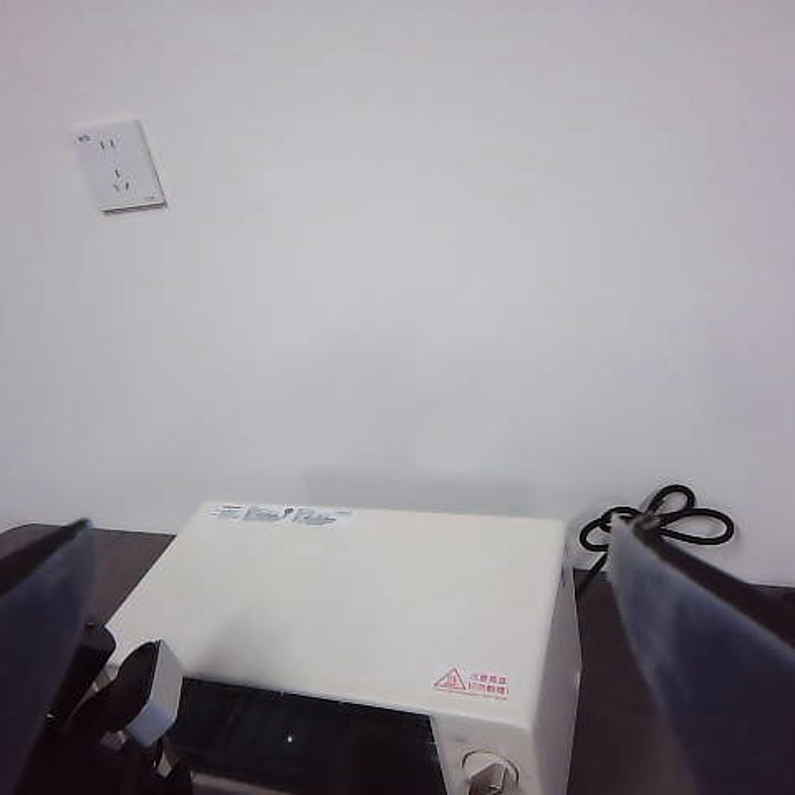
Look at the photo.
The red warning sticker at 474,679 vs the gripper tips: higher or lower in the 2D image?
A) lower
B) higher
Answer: A)
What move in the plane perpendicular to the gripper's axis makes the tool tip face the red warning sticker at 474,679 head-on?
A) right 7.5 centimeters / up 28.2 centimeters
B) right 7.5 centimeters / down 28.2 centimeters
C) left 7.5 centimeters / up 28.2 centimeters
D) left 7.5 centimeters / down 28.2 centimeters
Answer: B)
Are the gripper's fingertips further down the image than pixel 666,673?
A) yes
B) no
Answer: B)
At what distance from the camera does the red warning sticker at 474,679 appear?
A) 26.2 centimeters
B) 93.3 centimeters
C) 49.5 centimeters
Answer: C)
